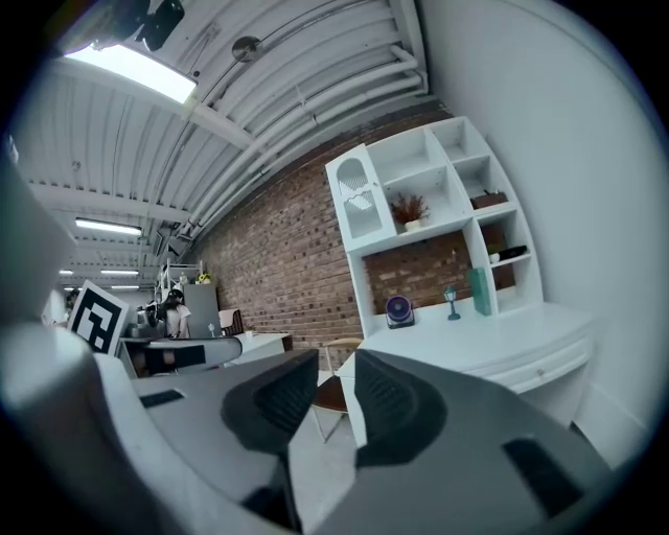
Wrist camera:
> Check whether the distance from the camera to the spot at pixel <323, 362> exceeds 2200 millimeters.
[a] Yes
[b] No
b
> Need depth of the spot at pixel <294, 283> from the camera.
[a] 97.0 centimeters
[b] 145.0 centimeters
b
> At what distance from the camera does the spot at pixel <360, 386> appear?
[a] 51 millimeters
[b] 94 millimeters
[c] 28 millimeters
b
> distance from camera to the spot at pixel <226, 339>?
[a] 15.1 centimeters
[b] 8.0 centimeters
a
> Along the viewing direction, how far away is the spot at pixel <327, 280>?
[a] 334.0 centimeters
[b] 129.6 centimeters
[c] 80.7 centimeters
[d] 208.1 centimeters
b
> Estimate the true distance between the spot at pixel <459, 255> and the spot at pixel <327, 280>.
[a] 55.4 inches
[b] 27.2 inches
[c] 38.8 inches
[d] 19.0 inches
c
